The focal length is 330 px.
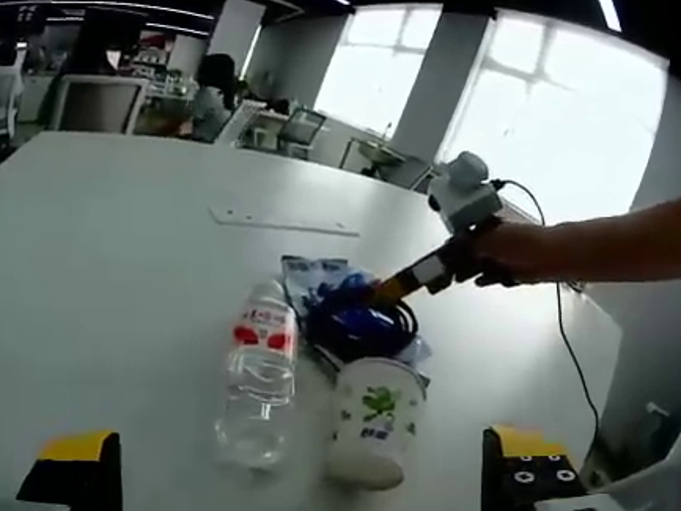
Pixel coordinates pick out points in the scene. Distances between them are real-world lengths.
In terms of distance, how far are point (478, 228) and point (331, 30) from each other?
5.20 metres

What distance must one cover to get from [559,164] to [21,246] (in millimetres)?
2888

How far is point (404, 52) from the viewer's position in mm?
3303

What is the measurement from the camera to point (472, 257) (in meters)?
0.34

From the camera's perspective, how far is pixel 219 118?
5.583 ft

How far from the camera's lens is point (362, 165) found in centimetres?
337.4

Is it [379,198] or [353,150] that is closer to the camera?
[379,198]

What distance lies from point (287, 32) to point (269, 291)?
6.50m

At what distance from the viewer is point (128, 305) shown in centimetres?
26.6

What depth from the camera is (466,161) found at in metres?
0.34

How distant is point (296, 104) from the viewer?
11.725ft

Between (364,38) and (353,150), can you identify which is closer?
(353,150)

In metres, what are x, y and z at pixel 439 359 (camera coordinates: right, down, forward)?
(0.129, 0.129, 0.397)

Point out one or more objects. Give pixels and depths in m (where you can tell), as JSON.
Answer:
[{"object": "white table", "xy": [57, 277], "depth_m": 0.248}, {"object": "power strip", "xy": [282, 222], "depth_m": 0.589}, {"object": "coiled black cable", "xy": [365, 327]}, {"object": "paper cup", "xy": [371, 417], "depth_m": 0.202}, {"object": "clear water bottle", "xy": [257, 376]}]

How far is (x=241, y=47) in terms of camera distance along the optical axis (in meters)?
4.92

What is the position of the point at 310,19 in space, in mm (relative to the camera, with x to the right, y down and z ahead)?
(-369, -4080, 4655)

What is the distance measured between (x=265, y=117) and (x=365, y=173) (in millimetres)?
1232

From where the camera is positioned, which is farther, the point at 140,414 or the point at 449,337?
the point at 449,337
